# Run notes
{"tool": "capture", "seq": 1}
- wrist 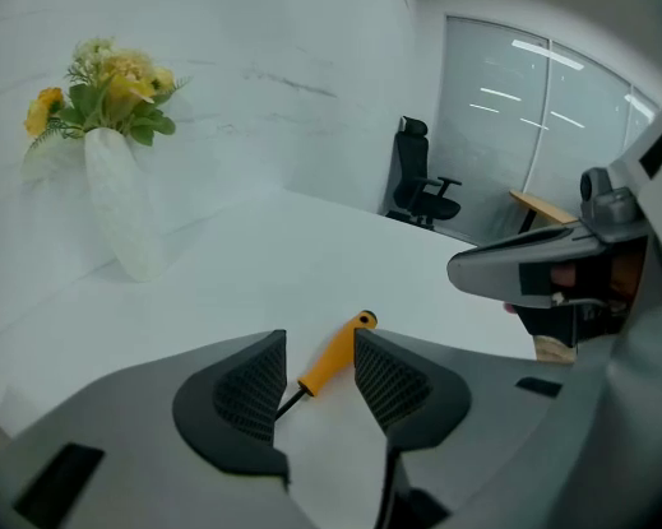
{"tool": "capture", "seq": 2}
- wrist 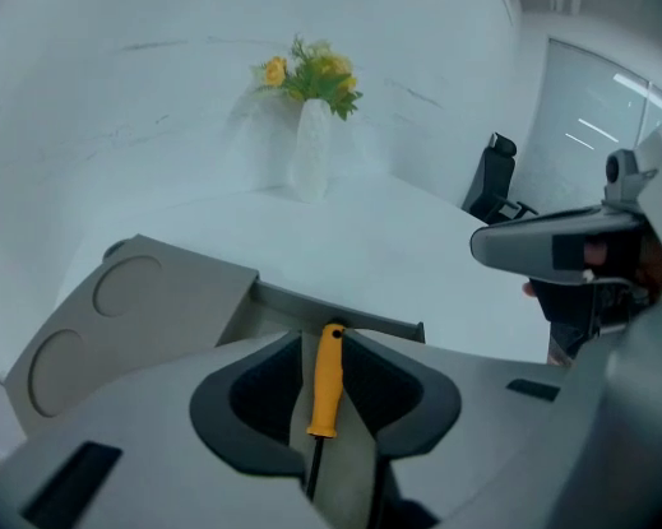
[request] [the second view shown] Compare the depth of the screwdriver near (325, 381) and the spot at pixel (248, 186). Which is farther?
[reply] spot at pixel (248, 186)
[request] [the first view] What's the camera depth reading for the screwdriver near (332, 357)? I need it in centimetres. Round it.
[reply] 16
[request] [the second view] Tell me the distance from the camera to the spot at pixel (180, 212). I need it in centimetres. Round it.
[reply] 31
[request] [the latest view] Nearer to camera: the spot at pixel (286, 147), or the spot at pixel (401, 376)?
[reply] spot at pixel (401, 376)
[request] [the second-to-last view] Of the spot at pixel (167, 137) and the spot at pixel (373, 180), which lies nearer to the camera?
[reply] spot at pixel (167, 137)
